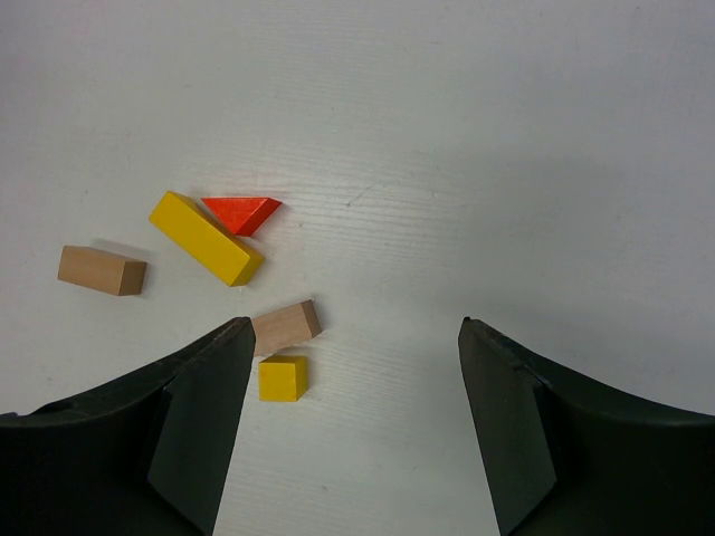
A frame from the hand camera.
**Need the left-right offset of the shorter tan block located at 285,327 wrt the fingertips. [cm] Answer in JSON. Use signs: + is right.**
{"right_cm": -4.4}

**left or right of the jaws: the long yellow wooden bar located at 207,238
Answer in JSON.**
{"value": "left"}

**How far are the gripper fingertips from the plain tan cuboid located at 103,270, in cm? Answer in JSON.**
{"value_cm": 23.0}

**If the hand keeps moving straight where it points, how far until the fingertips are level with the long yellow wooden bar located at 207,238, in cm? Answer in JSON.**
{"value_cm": 11.9}

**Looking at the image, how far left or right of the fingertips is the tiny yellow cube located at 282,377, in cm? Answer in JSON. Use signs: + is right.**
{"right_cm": -4.6}

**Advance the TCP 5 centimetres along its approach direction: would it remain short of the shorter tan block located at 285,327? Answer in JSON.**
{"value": true}

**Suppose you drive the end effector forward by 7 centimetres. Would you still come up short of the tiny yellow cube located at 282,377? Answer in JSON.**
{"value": false}

